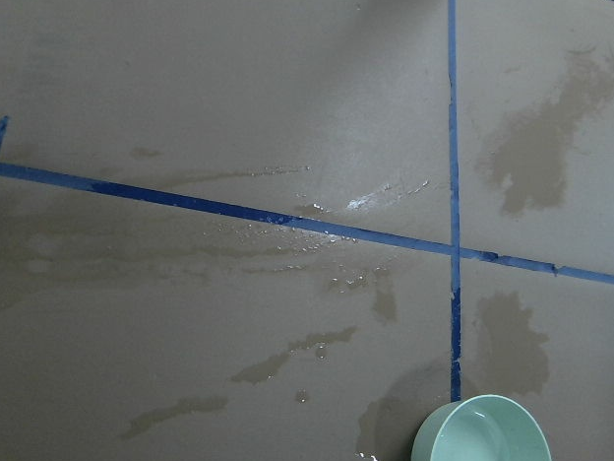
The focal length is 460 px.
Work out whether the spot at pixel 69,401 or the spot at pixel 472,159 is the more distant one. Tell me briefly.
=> Farther: the spot at pixel 472,159
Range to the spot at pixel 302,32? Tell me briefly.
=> I'd estimate 44.1 centimetres.
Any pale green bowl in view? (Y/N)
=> Y.
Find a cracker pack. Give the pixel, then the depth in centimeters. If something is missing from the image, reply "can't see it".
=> can't see it
